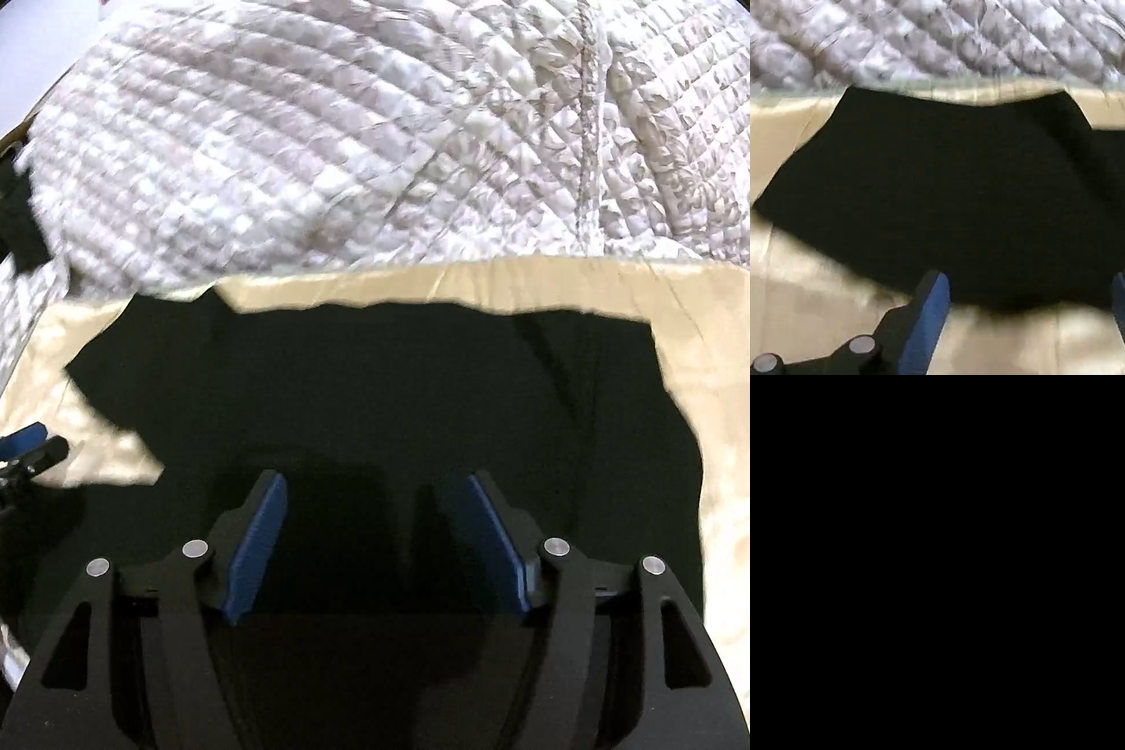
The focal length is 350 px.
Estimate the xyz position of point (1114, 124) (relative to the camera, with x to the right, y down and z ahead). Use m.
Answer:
(0.146, -0.054, 0.263)

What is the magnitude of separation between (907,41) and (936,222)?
0.188 m

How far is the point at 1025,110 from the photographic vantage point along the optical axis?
0.868 feet

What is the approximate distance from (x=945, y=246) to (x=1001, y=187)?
2.12 inches

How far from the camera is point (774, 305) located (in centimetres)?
20.1

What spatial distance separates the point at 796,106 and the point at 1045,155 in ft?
0.751

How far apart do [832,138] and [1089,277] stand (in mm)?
202

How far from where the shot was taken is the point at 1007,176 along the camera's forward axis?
22.5 cm

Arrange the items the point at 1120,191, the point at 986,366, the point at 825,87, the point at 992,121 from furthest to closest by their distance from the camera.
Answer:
1. the point at 825,87
2. the point at 992,121
3. the point at 1120,191
4. the point at 986,366

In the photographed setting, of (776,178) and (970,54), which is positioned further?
(970,54)

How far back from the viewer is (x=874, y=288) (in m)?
0.208

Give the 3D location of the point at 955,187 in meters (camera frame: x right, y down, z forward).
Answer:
(0.012, 0.000, 0.224)

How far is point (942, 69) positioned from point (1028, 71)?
0.272 feet

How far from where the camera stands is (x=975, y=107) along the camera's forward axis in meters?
0.275

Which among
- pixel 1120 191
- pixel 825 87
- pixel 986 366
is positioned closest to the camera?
pixel 986 366

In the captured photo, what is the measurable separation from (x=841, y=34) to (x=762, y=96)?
0.100 meters

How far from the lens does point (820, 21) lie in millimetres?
298

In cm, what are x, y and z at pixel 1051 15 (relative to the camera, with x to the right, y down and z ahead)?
(9.9, -16.1, 28.3)

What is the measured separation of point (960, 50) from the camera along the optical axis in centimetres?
31.2

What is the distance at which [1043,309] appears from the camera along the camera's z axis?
0.180 metres

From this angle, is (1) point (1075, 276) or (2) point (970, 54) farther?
(2) point (970, 54)

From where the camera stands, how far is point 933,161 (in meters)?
0.237
